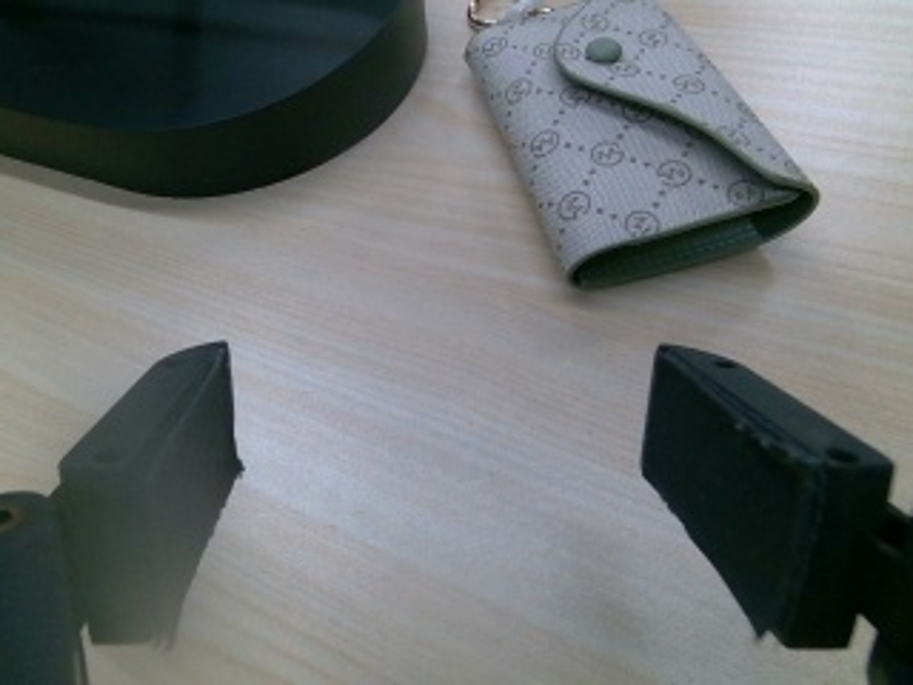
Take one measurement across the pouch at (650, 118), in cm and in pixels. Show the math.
Real size ≈ 6.1 cm
Opposite edges: (521, 177), (729, 83)
Size in the image = sqrt((729 - 521)^2 + (177 - 83)^2) = 228 px
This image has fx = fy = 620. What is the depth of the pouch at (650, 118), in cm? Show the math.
Depth = focal length * real size / size in the image = 620 * 6.1 / 228 = 16.6 cm
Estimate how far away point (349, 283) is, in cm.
18.2
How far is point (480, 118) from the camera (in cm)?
21.1
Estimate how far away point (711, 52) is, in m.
0.211
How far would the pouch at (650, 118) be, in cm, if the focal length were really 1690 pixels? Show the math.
Depth = focal length * real size / size in the image = 1690 * 6.1 / 228 = 45.2 cm
